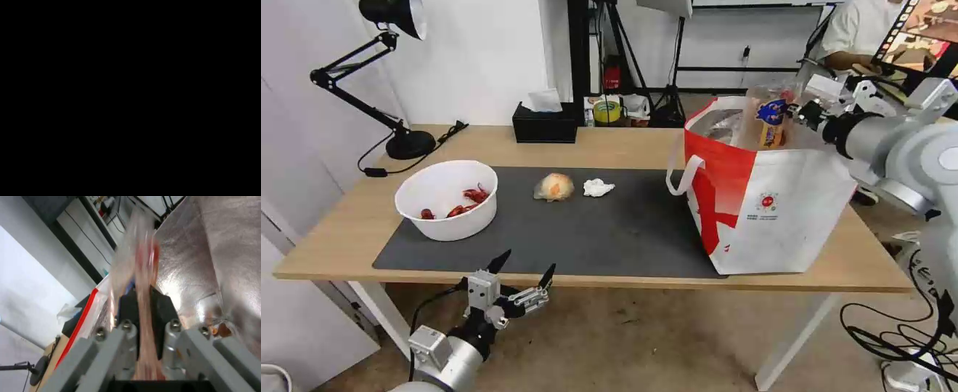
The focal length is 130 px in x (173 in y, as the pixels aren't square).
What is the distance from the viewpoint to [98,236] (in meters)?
1.258

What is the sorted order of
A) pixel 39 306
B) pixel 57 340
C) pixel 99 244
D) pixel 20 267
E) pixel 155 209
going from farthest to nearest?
pixel 155 209 > pixel 99 244 > pixel 57 340 > pixel 39 306 > pixel 20 267

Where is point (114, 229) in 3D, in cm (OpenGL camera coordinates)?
(-21.7, 65.8, -179.5)

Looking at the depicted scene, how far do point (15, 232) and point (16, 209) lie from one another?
10.6cm

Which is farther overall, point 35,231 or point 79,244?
point 79,244

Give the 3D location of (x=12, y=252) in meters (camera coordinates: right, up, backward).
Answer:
(-0.577, 0.151, -0.640)

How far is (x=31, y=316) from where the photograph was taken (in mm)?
886

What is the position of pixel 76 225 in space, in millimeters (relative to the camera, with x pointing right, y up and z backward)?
(-418, 395, -1019)

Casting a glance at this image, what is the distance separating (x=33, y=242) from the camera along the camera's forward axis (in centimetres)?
68.4

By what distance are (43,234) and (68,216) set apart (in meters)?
0.274

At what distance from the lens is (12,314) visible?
873 millimetres

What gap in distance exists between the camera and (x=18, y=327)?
942 millimetres

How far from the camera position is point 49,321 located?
918 millimetres

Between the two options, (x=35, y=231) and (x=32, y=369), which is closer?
(x=35, y=231)

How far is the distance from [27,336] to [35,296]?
37.6 cm

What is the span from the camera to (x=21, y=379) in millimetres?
1180

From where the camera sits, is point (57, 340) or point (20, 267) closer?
point (20, 267)

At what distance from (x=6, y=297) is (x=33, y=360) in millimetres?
478

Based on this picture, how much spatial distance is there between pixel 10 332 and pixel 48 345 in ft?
0.818

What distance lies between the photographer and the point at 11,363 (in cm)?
102.3

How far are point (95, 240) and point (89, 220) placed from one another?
0.515 feet

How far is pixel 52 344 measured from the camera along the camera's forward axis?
101.1cm

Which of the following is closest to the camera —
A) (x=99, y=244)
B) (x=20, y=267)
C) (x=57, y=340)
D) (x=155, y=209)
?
(x=20, y=267)
